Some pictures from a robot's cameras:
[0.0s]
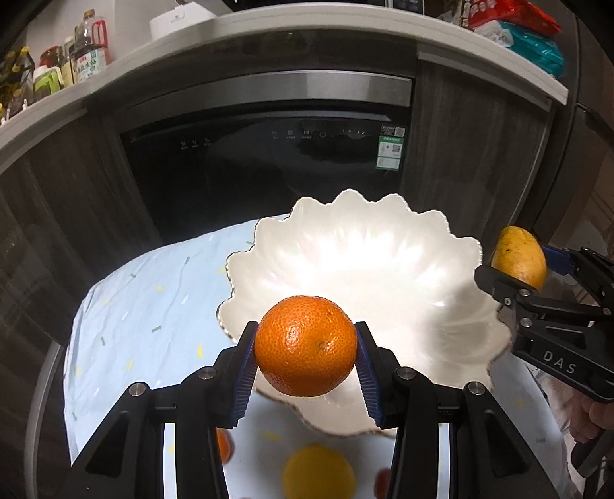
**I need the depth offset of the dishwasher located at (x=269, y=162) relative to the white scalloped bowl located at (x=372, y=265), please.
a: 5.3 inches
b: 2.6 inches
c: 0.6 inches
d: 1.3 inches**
a

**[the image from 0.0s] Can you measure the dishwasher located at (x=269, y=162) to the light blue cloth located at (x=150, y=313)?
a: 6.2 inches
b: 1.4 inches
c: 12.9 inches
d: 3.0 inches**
c

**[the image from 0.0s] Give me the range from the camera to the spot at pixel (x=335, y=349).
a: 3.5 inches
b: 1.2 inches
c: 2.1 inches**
a

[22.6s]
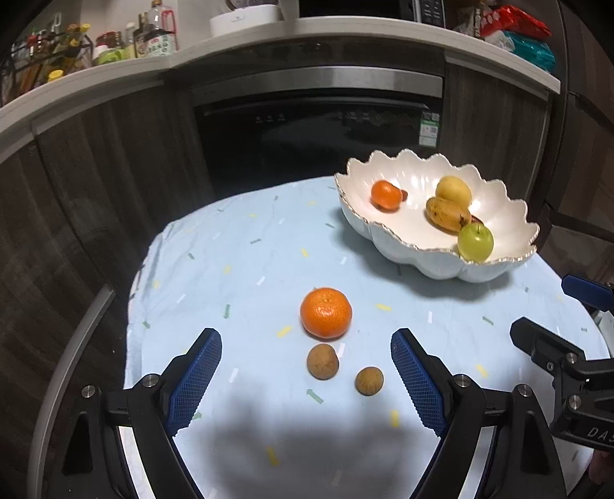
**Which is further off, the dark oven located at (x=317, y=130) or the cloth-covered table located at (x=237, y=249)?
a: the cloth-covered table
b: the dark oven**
b

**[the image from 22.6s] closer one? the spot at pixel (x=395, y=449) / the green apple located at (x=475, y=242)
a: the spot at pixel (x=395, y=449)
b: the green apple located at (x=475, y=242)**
a

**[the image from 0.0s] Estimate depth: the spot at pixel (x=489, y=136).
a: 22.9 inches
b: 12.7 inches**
b

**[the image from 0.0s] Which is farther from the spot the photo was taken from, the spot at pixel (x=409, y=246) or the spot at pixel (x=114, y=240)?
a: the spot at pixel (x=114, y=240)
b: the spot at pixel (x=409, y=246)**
a

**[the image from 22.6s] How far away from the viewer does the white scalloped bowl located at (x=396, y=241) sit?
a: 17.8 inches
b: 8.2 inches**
b

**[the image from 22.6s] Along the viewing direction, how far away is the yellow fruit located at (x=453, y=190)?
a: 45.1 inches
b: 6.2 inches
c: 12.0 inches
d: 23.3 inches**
c

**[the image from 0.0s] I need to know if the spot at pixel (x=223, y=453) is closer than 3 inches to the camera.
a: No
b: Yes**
a

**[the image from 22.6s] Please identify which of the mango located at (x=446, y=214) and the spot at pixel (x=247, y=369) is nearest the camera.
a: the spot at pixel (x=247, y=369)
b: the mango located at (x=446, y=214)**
a

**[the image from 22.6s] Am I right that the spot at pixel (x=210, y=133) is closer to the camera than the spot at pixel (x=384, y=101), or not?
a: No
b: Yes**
a

